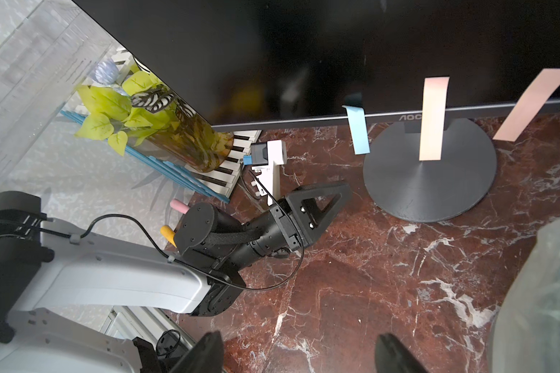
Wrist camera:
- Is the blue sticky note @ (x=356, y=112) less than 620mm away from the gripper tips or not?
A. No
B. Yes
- B
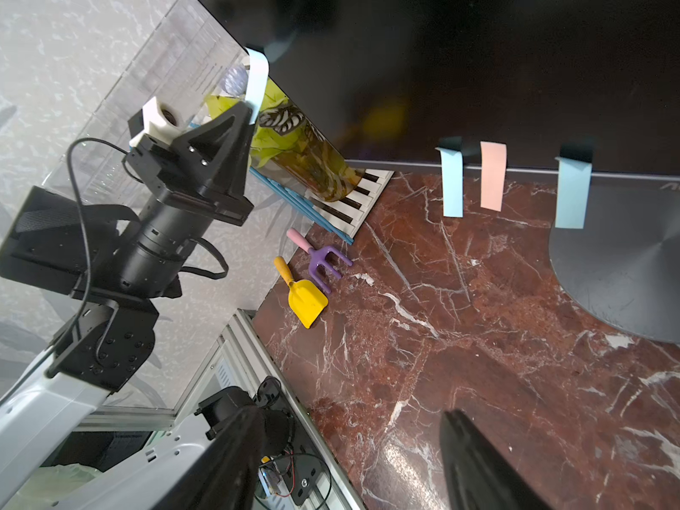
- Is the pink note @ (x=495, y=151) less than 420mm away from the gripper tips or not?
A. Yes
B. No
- A
